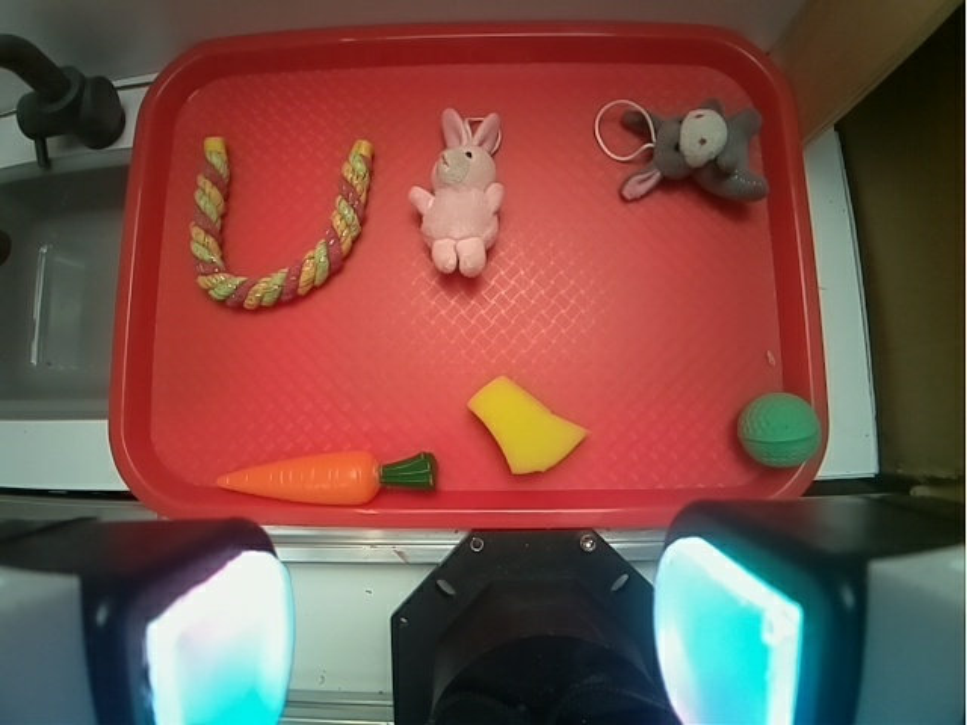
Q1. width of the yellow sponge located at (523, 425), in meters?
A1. 0.033 meters.

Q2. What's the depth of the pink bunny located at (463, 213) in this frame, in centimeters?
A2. 26.3 centimeters.

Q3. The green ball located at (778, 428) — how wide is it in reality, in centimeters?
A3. 4.1 centimeters.

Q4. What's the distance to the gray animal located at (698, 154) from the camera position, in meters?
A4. 0.261 meters.

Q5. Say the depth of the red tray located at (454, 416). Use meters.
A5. 0.278 meters.

